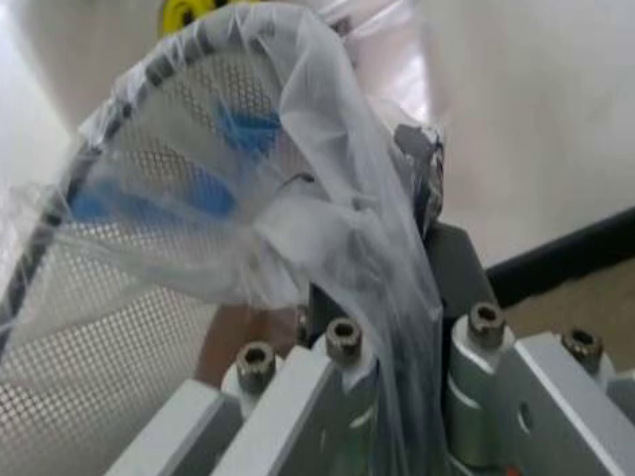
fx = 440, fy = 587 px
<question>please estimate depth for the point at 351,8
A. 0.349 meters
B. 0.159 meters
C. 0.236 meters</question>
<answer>A</answer>
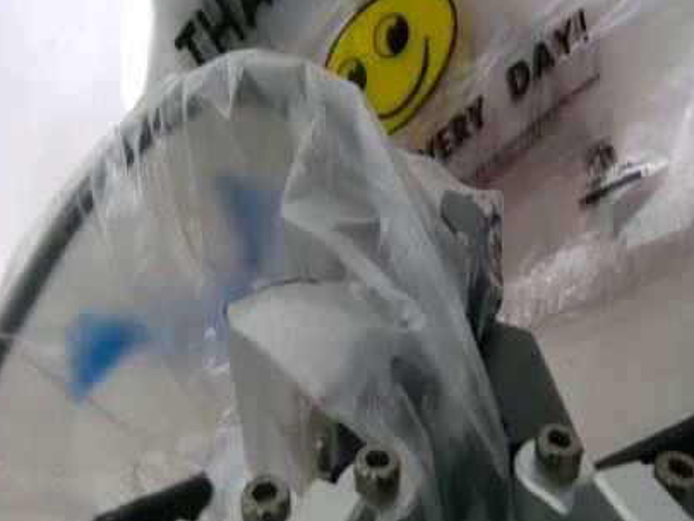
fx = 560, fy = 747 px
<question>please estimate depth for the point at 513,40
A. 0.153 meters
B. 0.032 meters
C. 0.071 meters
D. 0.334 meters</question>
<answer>D</answer>
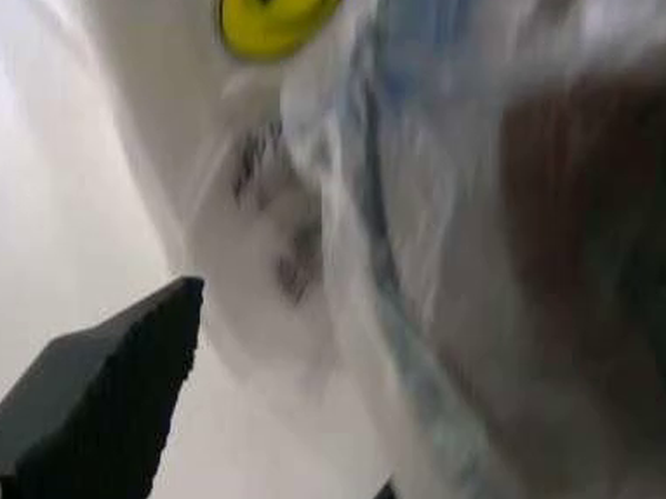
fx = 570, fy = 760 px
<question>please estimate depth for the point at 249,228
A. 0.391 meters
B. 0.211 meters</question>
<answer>A</answer>
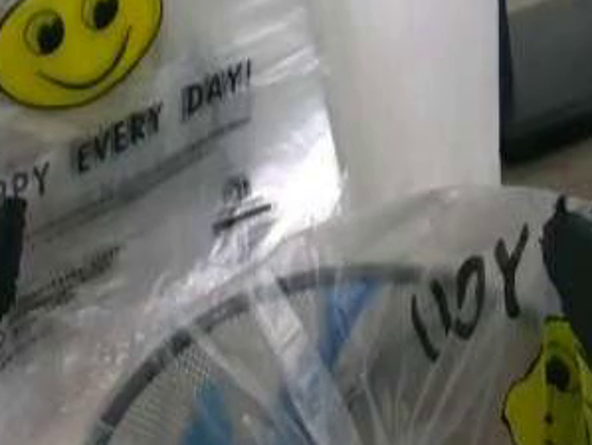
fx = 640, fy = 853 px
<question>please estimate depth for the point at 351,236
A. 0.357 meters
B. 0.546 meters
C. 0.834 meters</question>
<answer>A</answer>
